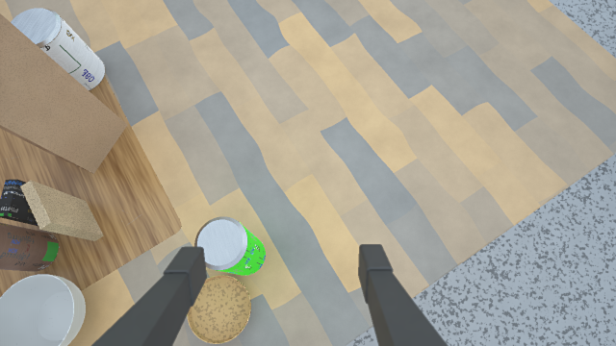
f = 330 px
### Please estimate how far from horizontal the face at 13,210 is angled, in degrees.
88

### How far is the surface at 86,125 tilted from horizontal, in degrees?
90

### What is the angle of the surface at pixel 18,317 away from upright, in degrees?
30

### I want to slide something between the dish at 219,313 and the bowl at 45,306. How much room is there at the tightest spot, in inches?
4.8

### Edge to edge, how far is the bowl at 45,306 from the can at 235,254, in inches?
6.8

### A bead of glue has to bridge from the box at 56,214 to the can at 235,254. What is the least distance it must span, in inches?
7.0

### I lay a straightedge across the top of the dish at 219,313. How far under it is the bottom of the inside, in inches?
0.4

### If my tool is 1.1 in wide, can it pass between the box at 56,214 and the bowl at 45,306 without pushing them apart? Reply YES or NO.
YES

